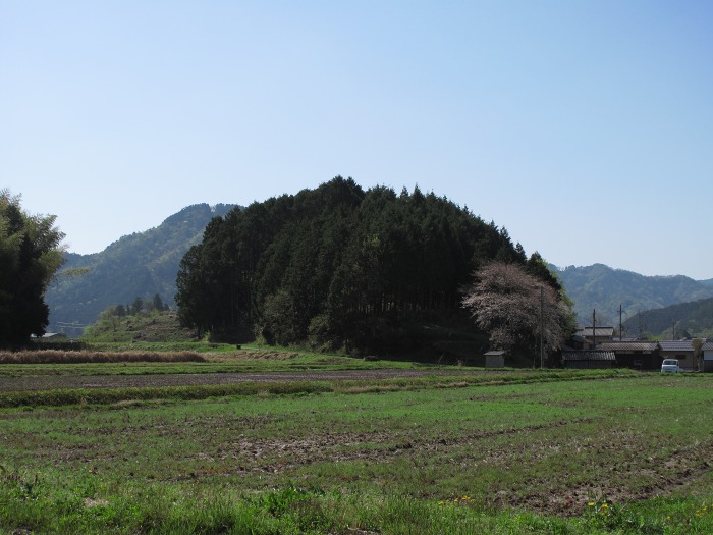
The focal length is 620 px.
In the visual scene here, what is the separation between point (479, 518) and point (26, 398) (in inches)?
908

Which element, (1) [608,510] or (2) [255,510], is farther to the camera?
(1) [608,510]

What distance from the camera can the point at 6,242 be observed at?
66188mm

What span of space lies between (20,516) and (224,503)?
2.45 meters

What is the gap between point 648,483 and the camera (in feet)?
42.8

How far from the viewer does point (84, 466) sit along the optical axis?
13.1 m

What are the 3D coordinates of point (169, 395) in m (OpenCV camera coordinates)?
(-8.87, 6.09, 29.48)

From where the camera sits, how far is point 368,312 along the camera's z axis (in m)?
78.1

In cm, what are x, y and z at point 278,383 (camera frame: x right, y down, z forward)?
(-443, 660, 3531)

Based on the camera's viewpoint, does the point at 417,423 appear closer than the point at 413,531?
No

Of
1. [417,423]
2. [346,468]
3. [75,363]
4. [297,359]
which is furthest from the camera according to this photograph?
[297,359]

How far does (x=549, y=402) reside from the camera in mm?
30766

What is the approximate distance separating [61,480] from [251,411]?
14587 millimetres

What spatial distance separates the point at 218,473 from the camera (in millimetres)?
12953

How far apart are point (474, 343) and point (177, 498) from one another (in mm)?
69582

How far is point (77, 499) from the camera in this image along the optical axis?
27.1ft

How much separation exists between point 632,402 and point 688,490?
783 inches

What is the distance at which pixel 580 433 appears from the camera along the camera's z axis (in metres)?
19.5

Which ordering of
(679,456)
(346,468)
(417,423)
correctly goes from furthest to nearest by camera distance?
(417,423), (679,456), (346,468)

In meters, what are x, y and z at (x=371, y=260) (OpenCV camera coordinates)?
(1.77, -0.86, 74.62)

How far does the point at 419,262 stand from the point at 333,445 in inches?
2444

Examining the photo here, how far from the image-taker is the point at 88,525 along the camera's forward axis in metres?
7.39

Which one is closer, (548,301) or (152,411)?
(152,411)
